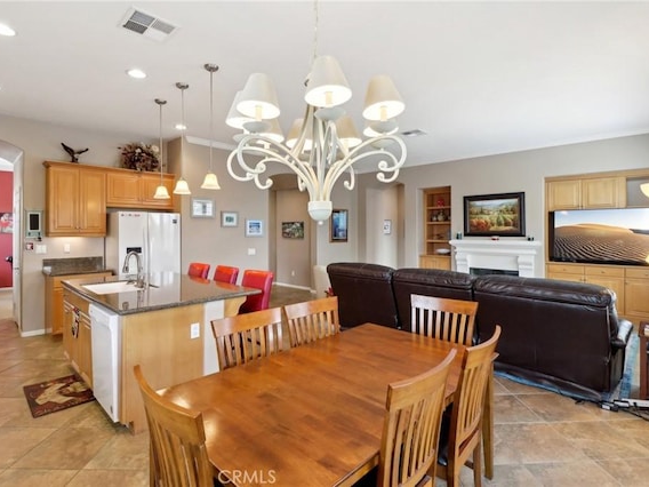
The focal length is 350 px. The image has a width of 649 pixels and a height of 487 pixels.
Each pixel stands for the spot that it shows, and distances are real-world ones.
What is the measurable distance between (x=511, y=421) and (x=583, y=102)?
3.62m

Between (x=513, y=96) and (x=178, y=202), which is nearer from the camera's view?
(x=513, y=96)

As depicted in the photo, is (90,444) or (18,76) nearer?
(90,444)

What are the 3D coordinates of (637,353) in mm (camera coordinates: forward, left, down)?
(3972, -3523, 1243)

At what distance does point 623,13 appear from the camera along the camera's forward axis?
242 centimetres

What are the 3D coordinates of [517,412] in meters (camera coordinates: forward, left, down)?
(2.74, -1.50, 1.31)

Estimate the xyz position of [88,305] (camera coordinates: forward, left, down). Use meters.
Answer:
(2.84, 1.89, 0.50)

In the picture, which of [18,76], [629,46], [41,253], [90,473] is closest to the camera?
[90,473]

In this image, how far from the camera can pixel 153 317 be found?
2.53 metres

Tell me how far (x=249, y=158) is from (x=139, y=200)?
1977 mm

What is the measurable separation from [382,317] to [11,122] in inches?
208

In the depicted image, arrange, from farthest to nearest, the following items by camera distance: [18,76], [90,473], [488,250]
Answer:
[488,250] → [18,76] → [90,473]

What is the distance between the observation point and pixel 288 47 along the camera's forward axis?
285 cm

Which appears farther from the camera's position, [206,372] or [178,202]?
[178,202]

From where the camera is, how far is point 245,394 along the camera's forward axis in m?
1.44

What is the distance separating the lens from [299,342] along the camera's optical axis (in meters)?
2.21

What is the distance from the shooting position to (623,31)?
2.64 metres

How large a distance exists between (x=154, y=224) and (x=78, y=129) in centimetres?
173

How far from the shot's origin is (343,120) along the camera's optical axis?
7.86 feet

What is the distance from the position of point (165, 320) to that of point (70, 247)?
3.51 meters

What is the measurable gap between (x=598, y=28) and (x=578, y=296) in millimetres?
2003

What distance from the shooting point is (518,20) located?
98.4 inches

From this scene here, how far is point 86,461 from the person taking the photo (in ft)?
7.15
